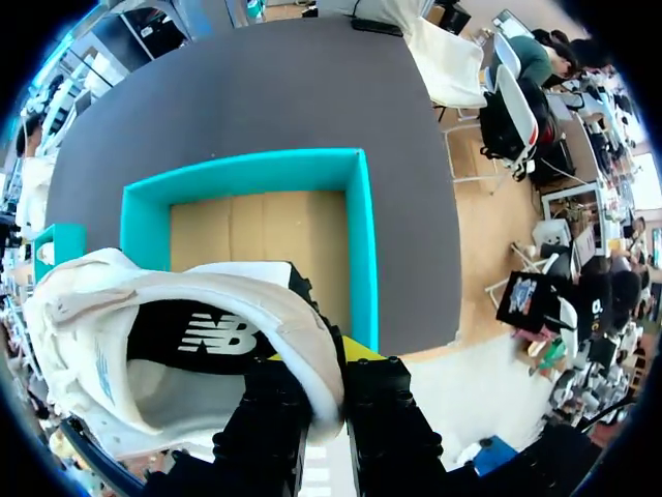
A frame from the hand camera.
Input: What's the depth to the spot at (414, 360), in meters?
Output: 1.202
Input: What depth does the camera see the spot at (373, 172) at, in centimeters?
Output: 38.6
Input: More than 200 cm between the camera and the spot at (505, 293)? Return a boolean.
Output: False
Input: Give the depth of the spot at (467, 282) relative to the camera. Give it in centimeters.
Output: 120.4
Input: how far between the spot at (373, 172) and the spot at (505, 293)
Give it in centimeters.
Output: 122.8
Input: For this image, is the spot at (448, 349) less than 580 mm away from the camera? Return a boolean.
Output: False
